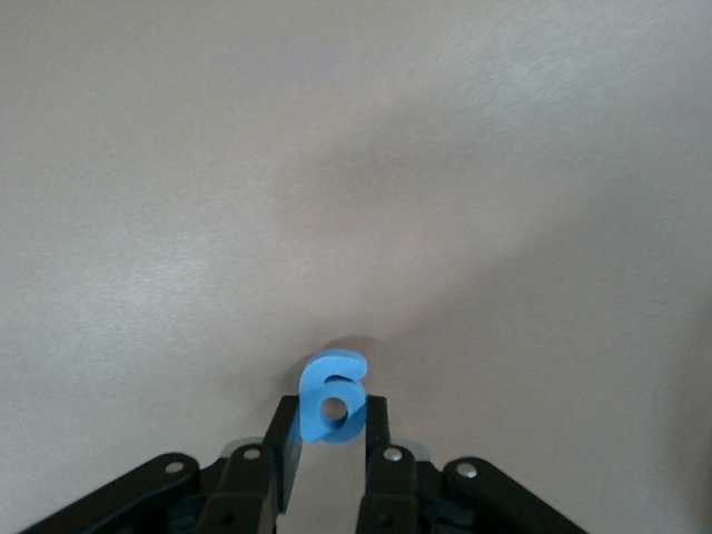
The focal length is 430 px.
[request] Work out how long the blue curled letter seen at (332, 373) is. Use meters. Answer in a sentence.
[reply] The estimated length of the blue curled letter seen at (332, 373) is 0.033 meters.
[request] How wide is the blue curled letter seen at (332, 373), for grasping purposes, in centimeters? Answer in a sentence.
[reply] The true width of the blue curled letter seen at (332, 373) is 2.3 centimeters.
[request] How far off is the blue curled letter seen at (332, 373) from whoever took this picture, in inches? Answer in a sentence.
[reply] The blue curled letter seen at (332, 373) is at a depth of 5.9 inches.
